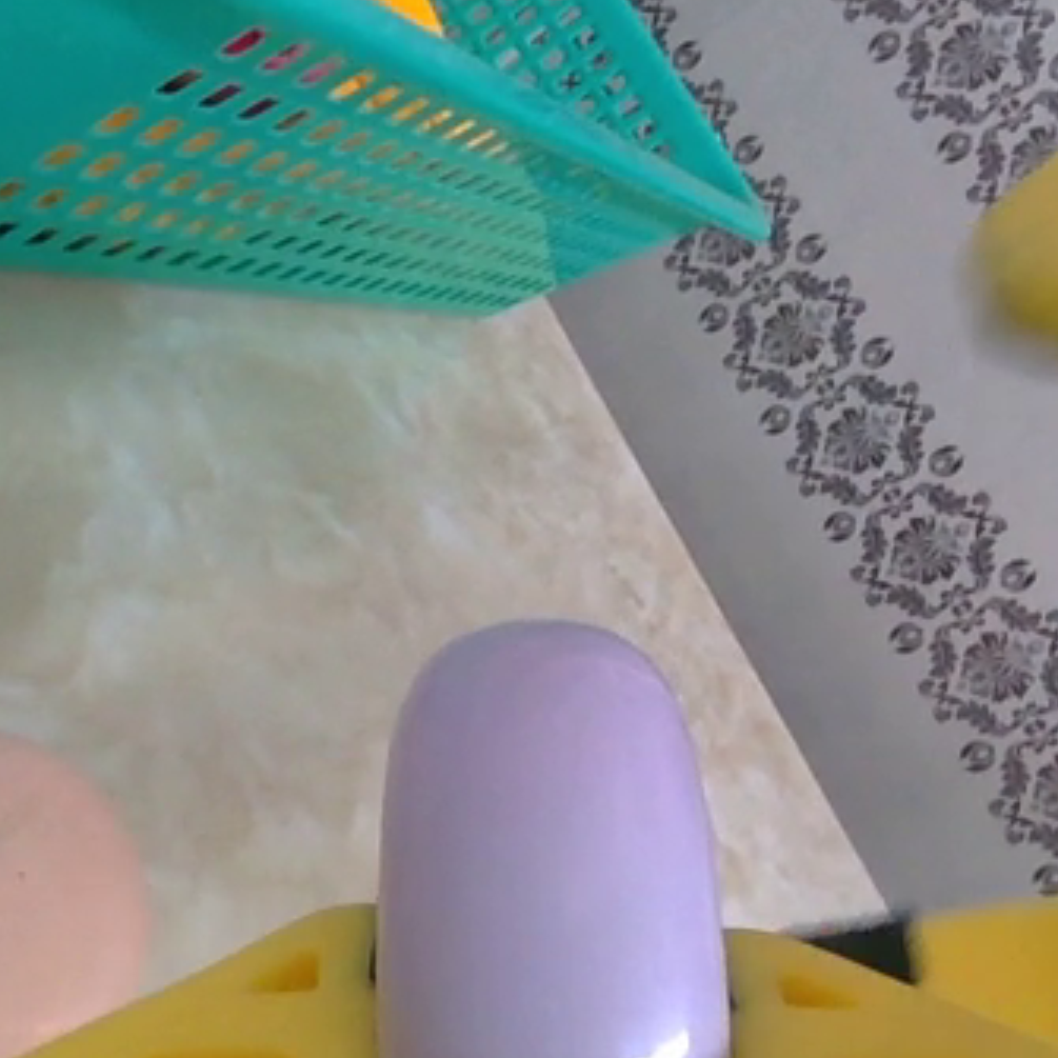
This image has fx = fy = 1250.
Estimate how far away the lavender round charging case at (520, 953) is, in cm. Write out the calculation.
True size ≈ 1.9 cm
Endpoints: (377, 953), (724, 953)
Apparent size = 724 − 377 = 347 px
Distance from the camera = focal length × true size / apparent size = 1250 × 1.9 / 347 = 6.8 cm
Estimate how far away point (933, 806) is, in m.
0.56
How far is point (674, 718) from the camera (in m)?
0.08
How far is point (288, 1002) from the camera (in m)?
0.08
